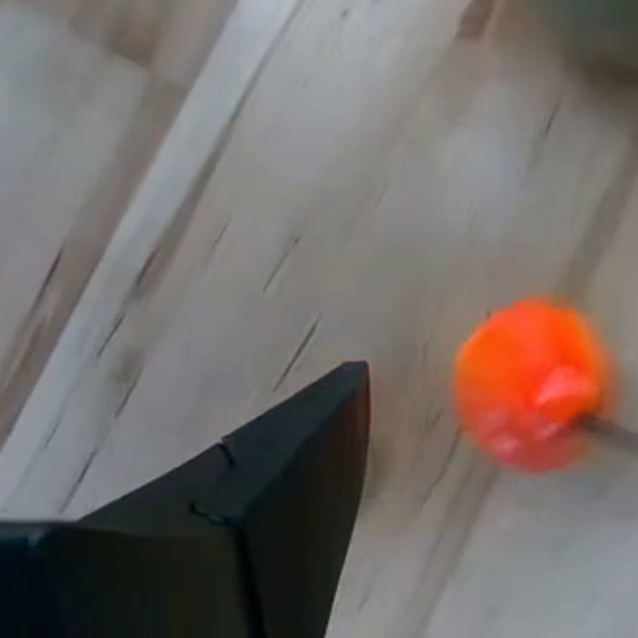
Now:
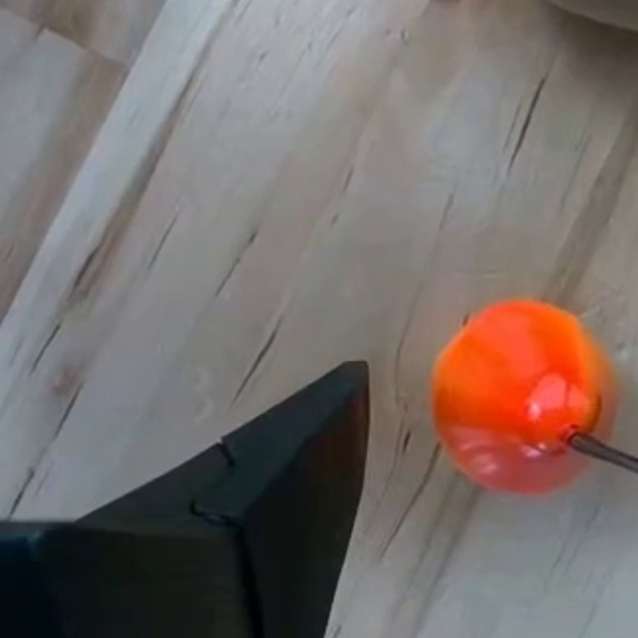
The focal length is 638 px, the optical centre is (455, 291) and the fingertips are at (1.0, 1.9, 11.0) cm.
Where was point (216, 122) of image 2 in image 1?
[265, 140]
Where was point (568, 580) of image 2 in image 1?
[578, 551]
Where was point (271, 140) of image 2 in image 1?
[314, 156]
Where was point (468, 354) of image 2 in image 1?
[488, 348]
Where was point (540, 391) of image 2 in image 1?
[552, 381]
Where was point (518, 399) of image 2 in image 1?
[532, 388]
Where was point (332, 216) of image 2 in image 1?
[368, 224]
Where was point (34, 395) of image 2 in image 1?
[98, 381]
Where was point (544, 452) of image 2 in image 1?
[555, 434]
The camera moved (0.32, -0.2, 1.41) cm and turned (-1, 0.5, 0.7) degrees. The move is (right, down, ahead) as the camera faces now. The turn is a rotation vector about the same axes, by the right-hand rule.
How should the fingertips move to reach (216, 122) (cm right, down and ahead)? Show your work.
Match in image 1: (265, 140)
Lens distortion: small
With the camera's turn undone = (265, 140) rotated by (1, -0.5, -0.7) degrees = (256, 130)
Disparity in x = 256 − 216 = 40 px
Pixels from centre = 256 − 455 = -199 px
Depth = (focal length × move right − pixels from centre × move ahead) ÷ disparity = (638 × 0.32 − (-199) × 1.41) ÷ 40 = (204.16 − (-280.59)) ÷ 40 = 484.75 ÷ 40 = 12.1 cm
Right of the camera = (x − centre x) × depth ÷ focal length = (216 − 455) × 12.1 ÷ 638 = -4.5 cm
Down from the camera = (y − centre y) × depth ÷ focal length = (122 − 291) × 12.1 ÷ 638 = -3.2 cm
Offset = (right, down, depth) − fingertips = (-4.5, -3.2, 12.1) − (1.0, 1.9, 11.0) = (-5.5, -5.1, 1.1) cm
Between the fingers? no
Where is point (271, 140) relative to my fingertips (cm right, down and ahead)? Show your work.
Match in image 1: (314, 156)
Lens distortion: small
With the camera's turn undone = (314, 156) rotated by (1, -0.5, -0.7) degrees = (306, 146)
Disparity in x = 306 − 271 = 35 px
Pixels from centre = 306 − 455 = -149 px
Depth = (focal length × move right − pixels from centre × move ahead) ÷ disparity = (638 × 0.32 − (-149) × 1.41) ÷ 35 = (204.16 − (-210.09)) ÷ 35 = 414.25 ÷ 35 = 11.8 cm
Right of the camera = (x − centre x) × depth ÷ focal length = (271 − 455) × 11.8 ÷ 638 = -3.4 cm
Down from the camera = (y − centre y) × depth ÷ focal length = (140 − 291) × 11.8 ÷ 638 = -2.8 cm
Offset = (right, down, depth) − fingertips = (-3.4, -2.8, 11.8) − (1.0, 1.9, 11.0) = (-4.4, -4.7, 0.8) cm
Between the fingers? no
